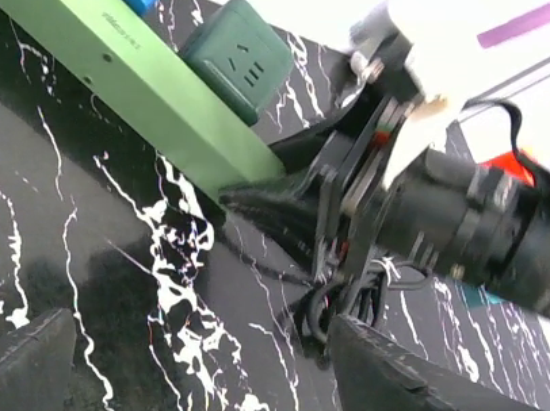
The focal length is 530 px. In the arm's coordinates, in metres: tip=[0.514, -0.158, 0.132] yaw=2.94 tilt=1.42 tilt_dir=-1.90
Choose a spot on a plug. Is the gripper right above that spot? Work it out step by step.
Plug: at (232, 52)
Going straight down, the gripper lands at: (30, 406)
Error right in the image ≈ 0.053 m
Error up in the image ≈ 0.198 m
Image right, in the arm's axes = (cos(yaw), sin(yaw)) = (cos(2.94), sin(2.94)) = (-0.980, 0.200)
Image up, in the arm's axes = (-sin(yaw), cos(yaw)) = (-0.200, -0.980)
Move = error right * image right + error up * image up = 0.053 * (-0.980, 0.200) + 0.198 * (-0.200, -0.980) = (-0.092, -0.183) m
Target = tip + move = (0.514, -0.158) + (-0.092, -0.183) = (0.422, -0.341) m
Length of the move = sqrt((-0.092)^2 + (-0.183)^2) = 0.205 m
Lined up (within 0.02 m)? 0.205 >= 0.02, so no
